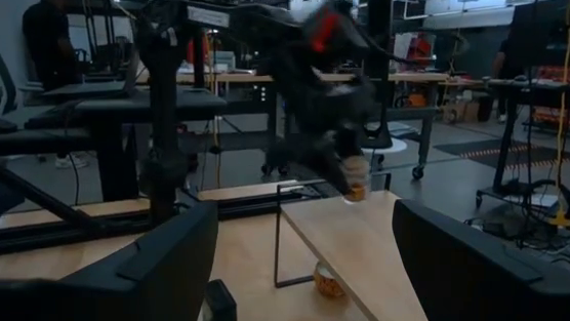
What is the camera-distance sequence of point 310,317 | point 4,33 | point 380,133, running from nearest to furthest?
point 310,317
point 380,133
point 4,33

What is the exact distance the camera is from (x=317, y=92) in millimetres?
430

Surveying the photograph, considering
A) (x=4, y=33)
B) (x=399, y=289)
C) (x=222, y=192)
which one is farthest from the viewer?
(x=4, y=33)

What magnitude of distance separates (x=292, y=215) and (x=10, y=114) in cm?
116.7

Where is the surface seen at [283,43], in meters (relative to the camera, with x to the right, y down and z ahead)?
(-0.002, -0.153, 0.434)

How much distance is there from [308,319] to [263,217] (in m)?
0.323

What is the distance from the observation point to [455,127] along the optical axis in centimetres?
531.1

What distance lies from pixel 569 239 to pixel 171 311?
9.171 feet

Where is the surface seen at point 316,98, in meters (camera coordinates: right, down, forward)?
(0.040, -0.079, 0.428)

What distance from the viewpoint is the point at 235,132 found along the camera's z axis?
299.9 cm

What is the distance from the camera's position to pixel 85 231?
0.659 metres

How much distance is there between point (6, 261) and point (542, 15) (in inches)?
111.18

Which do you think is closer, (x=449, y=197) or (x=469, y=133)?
(x=449, y=197)

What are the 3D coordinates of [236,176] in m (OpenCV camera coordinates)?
(-0.461, 0.154, 3.152)

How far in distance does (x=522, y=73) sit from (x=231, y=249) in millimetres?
2708

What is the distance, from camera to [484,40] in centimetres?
509.1

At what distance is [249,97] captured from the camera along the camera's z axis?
3.080 meters

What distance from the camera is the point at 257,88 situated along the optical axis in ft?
9.911

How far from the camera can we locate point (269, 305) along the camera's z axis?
1.681 feet

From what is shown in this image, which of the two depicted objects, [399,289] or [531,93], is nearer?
[399,289]

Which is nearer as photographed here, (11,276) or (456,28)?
(11,276)

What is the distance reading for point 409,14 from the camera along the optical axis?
543.5 cm

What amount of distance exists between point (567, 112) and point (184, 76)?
2.360m
